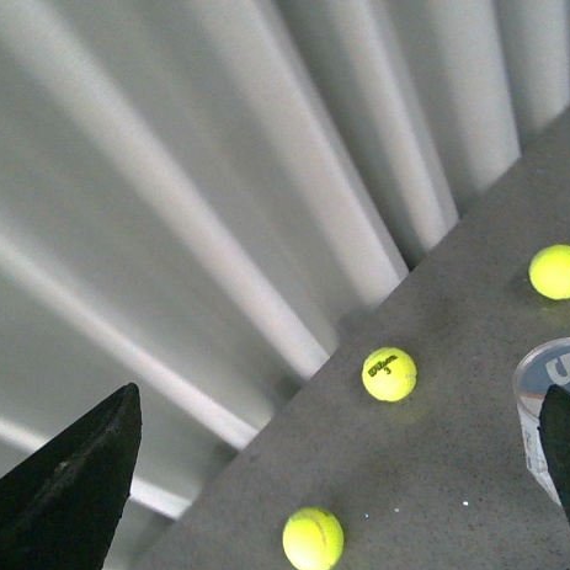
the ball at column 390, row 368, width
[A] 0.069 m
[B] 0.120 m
A

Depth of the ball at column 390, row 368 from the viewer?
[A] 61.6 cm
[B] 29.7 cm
A

